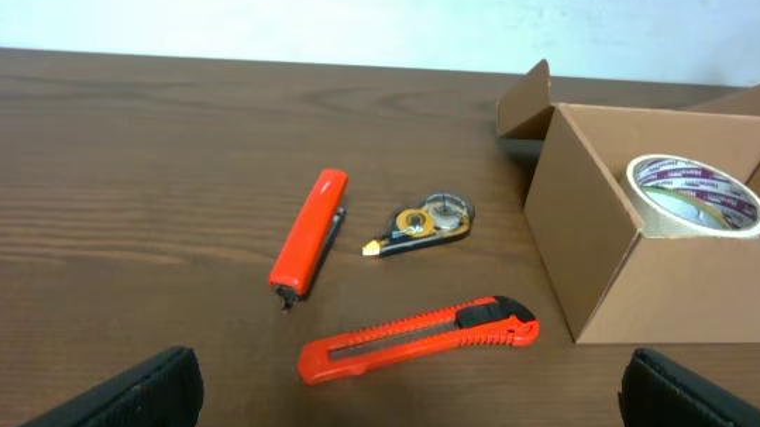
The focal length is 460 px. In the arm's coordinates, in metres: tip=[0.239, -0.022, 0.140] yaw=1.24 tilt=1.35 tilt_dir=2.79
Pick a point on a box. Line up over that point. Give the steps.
Box: pixel (650, 289)
Spot straight below the gripper: below the picture
Gap right in the picture ≈ 0.143 m
Gap up in the picture ≈ 0.118 m
Picture right, in the arm's axes = (cos(yaw), sin(yaw)) = (cos(1.24), sin(1.24)) = (0.325, 0.946)
Picture up, in the arm's axes = (-sin(yaw), cos(yaw)) = (-0.946, 0.325)
Move = gap right · picture right + gap up · picture up = 0.143 · (0.325, 0.946) + 0.118 · (-0.946, 0.325) = (-0.065, 0.174) m
Target = tip + move = (0.239, -0.022) + (-0.065, 0.174) = (0.174, 0.152) m
Length of the move = √((-0.065)² + 0.174²) = 0.186 m
Already lined up (within 0.02 m)? 0.186 ≥ 0.02, so no
